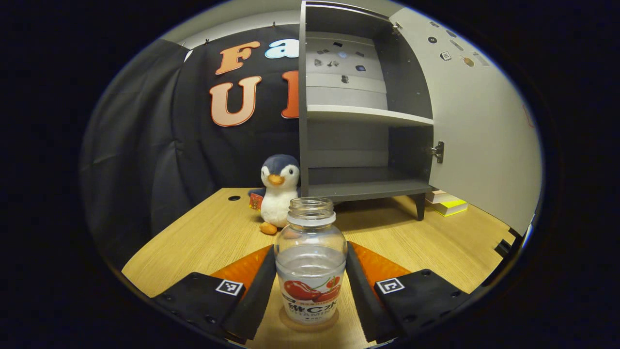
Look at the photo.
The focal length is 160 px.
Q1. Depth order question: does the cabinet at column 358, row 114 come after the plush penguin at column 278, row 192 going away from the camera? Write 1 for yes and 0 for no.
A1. 0

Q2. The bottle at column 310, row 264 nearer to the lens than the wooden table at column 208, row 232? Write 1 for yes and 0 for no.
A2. 1

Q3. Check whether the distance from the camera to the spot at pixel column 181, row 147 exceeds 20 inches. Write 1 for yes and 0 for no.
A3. 1

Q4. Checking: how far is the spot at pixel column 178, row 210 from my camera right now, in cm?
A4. It's roughly 64.1 centimetres from the lens.

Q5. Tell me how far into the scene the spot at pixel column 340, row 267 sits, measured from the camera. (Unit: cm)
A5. It's 10.9 centimetres away.

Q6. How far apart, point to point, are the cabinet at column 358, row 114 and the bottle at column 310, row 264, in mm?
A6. Around 310 millimetres.

